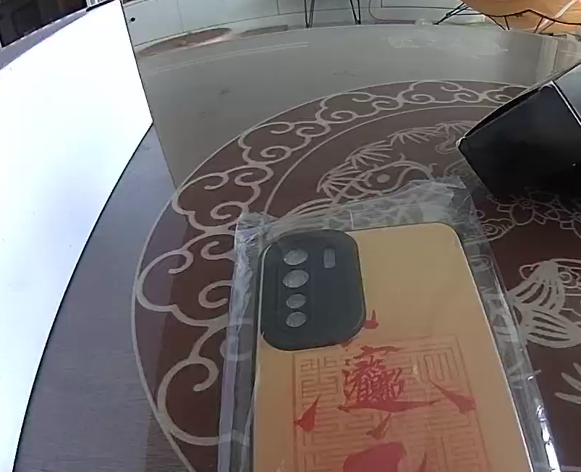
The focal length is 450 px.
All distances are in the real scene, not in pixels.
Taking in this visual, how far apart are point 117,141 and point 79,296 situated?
4.36 inches

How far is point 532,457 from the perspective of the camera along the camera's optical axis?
3.32 inches

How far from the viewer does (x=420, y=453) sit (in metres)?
0.09

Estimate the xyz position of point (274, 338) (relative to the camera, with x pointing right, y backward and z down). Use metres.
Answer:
(-0.005, -0.127, 0.029)

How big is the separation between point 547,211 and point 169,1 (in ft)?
9.25

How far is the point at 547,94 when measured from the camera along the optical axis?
0.14m

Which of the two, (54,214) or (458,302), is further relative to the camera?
(54,214)

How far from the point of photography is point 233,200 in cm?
21.2

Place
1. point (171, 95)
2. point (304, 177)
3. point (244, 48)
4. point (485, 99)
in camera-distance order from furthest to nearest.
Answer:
point (244, 48) > point (171, 95) > point (485, 99) > point (304, 177)

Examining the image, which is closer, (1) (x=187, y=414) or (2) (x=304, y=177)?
(1) (x=187, y=414)

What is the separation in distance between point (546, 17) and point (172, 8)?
203.5 cm

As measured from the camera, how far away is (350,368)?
0.369 ft

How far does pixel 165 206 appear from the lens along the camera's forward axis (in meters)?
0.22

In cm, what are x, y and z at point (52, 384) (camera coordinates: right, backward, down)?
(-9.4, -14.8, 4.9)

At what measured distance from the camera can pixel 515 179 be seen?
172mm

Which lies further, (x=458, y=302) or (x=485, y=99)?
(x=485, y=99)

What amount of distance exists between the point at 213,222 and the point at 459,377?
0.434ft

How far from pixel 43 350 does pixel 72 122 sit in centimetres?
11.1

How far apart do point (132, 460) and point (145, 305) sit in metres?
0.06

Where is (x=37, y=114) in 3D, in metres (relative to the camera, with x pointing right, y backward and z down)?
(-0.114, -0.173, -0.061)

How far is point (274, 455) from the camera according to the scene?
0.326 ft

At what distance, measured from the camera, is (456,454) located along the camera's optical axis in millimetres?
88

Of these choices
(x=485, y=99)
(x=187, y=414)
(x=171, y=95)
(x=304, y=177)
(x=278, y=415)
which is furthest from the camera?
(x=171, y=95)
